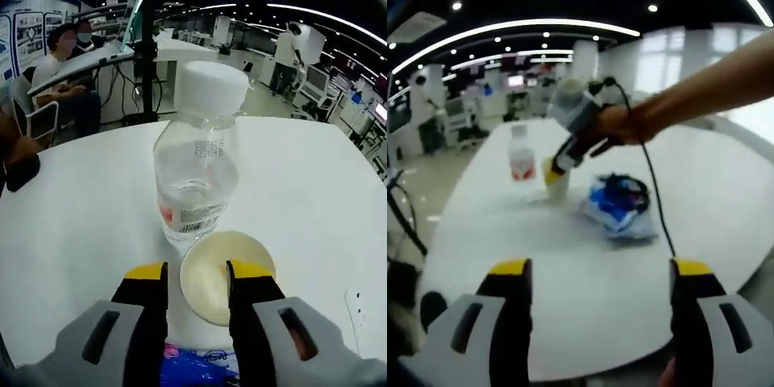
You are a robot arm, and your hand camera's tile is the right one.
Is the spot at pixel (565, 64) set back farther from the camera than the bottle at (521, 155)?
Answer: Yes
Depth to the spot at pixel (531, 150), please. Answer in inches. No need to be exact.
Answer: 13
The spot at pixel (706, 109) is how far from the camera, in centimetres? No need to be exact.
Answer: 16
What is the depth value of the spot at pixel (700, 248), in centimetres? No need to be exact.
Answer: 27
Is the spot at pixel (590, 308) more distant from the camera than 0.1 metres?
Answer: Yes
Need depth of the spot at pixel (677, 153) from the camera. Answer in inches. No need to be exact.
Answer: 26
